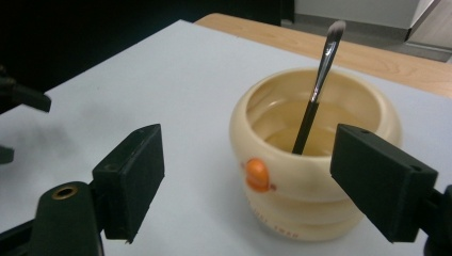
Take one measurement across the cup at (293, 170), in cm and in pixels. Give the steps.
True size ~ 12.6 cm
Opposite edges: (266, 225), (344, 72)
Size in the image = sqrt((344 - 266)**2 + (225 - 72)**2) = 172 px
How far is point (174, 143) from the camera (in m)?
0.280
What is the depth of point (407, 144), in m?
0.218
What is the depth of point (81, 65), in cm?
60.0
